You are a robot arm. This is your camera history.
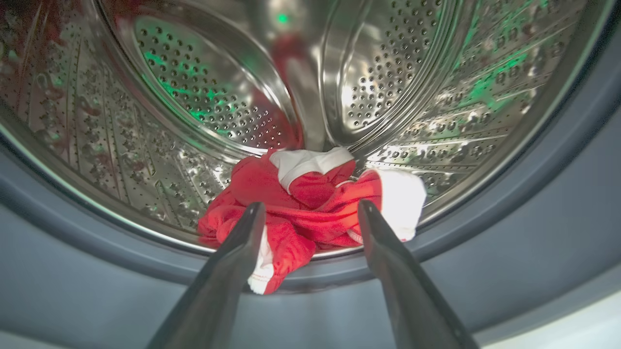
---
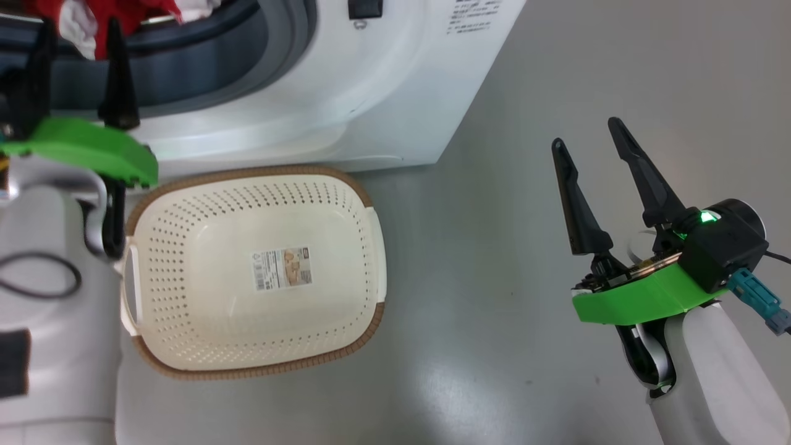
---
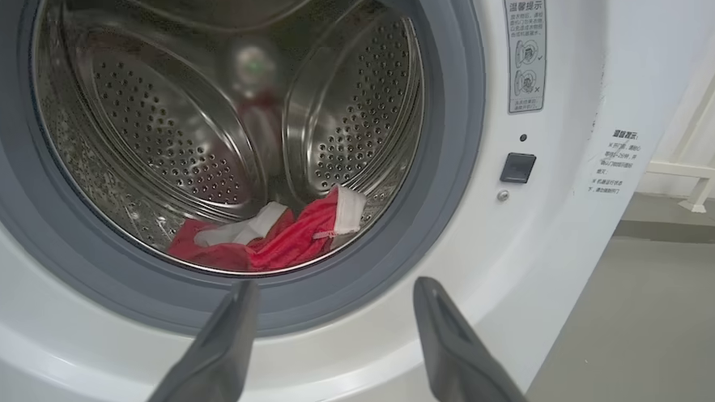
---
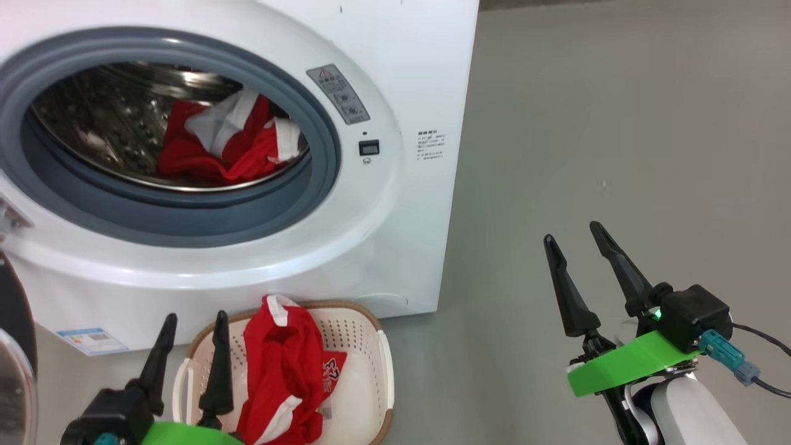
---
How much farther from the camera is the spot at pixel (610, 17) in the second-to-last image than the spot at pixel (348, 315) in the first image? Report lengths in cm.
10.0 centimeters

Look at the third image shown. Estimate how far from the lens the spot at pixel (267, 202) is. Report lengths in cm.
66.6 centimeters

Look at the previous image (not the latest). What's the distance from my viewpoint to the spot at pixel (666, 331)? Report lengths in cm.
93.7 centimeters

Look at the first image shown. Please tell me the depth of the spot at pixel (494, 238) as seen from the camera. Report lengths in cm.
12.5 centimeters

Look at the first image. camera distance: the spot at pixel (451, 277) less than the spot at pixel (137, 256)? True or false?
True

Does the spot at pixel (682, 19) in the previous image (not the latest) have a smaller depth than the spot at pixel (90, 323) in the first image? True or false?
False

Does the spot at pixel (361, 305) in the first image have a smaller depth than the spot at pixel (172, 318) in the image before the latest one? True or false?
True

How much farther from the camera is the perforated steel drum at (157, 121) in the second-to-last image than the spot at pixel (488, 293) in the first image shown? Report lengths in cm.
47.3 centimeters

